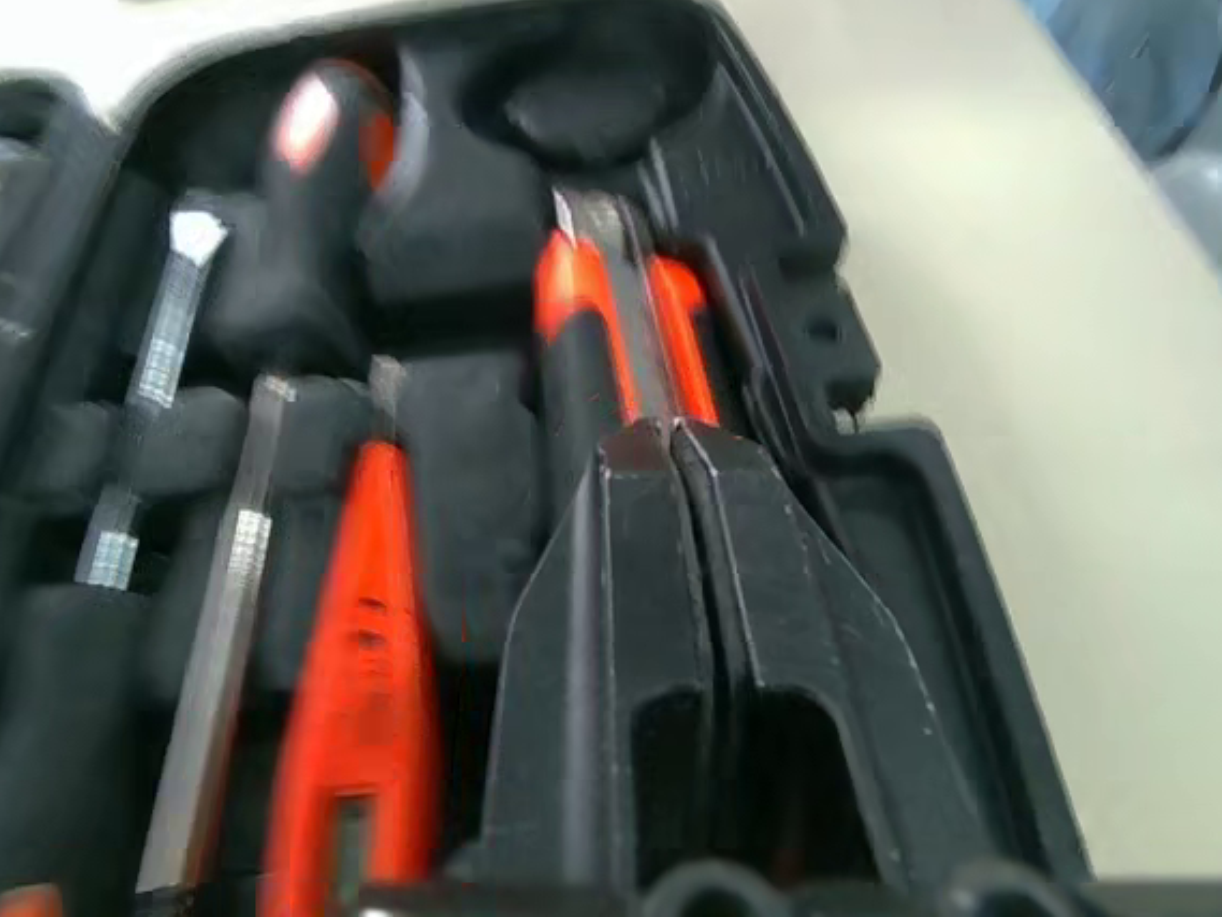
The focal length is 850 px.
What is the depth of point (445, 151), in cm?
16.9
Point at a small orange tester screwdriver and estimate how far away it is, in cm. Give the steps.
Pixel: (351, 679)
Endpoints: (303, 676), (437, 695)
Size in the image = √((437 - 303)² + (695 - 676)²) = 135 px
True size ≈ 1.7 cm
Distance = focal length × true size / size in the image = 850 × 1.7 / 135 = 10.7 cm
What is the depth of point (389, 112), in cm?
18.7
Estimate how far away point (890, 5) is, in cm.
22.7
